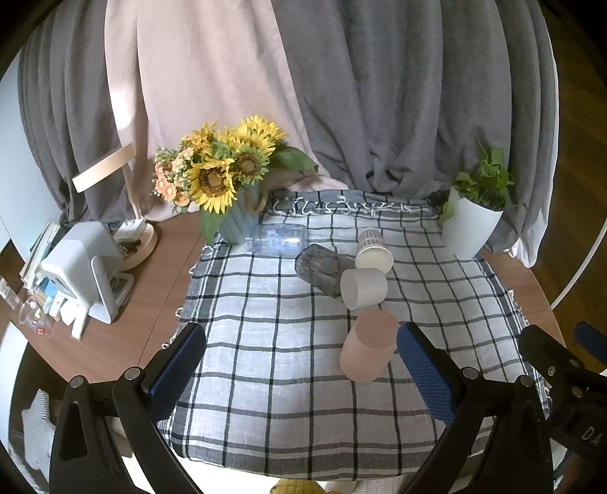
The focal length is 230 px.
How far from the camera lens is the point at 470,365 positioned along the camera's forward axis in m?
0.29

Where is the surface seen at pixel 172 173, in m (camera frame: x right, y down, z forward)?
(-0.219, -0.143, 0.333)

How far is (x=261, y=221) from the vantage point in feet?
1.95

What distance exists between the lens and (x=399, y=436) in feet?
0.77

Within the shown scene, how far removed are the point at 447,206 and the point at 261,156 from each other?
1.264 ft

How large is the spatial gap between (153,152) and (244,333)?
605 millimetres

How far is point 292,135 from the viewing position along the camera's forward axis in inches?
19.94

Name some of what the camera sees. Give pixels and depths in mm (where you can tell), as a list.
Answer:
- dark smoky glass (323, 268)
- paper cup (373, 251): 418 mm
- clear plastic cup (276, 238)
- white cup (364, 288): 358 mm
- pink cup (367, 345): 243 mm
- sunflower vase (228, 179): 339 mm

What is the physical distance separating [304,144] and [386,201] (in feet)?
0.88

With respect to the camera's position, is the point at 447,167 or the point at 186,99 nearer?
the point at 186,99

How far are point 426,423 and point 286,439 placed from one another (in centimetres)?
20.3

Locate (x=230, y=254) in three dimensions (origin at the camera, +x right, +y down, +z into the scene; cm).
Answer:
(-16.1, -0.7, 51.4)

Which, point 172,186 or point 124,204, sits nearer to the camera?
point 172,186

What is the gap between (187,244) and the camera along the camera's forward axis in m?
0.56

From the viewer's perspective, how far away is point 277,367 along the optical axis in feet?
1.08

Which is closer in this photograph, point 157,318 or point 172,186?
point 172,186

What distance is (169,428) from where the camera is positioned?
24.3cm

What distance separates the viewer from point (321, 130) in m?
0.54
